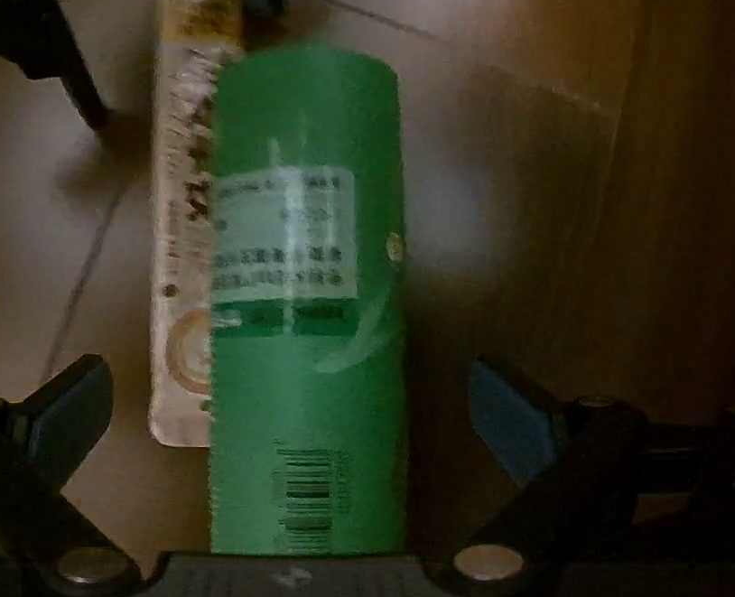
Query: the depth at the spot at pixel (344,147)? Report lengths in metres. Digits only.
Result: 0.141
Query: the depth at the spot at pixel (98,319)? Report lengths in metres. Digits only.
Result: 0.176
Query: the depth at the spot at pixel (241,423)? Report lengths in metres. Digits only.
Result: 0.134
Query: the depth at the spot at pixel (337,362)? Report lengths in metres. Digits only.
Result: 0.134
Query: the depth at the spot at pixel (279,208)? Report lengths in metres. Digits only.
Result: 0.137
